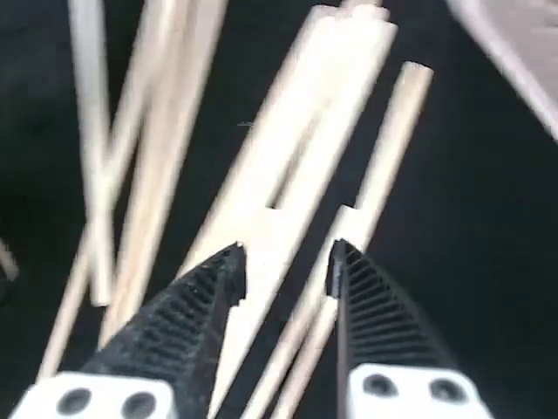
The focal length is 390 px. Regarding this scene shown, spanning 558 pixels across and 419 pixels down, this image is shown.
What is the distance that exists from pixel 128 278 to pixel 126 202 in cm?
3.3

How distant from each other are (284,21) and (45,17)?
0.103 metres

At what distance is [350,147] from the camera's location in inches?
6.88

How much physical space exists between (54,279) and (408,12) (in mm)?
192

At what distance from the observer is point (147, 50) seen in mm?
172

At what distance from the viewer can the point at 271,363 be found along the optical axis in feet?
0.561

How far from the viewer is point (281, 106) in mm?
174

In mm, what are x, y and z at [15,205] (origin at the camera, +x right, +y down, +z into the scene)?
(-109, 0, 168)

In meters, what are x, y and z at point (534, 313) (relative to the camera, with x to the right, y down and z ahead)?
(0.116, 0.048, 0.176)

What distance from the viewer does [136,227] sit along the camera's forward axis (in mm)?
169

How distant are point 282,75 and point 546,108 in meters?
0.118

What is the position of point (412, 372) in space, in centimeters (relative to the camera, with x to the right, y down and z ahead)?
(2.8, 3.3, 7.9)

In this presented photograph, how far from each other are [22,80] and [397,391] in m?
0.185

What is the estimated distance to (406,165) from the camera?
6.93 inches

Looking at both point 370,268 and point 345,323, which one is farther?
point 370,268

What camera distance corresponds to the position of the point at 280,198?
172 millimetres

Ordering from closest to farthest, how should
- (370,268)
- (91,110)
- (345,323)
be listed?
1. (345,323)
2. (370,268)
3. (91,110)

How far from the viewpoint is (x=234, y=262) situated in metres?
0.123

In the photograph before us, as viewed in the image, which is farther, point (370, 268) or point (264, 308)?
point (264, 308)

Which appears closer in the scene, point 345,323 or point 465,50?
point 345,323

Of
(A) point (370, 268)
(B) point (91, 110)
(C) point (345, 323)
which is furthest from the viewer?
(B) point (91, 110)

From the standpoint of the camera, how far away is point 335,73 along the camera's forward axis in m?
0.175
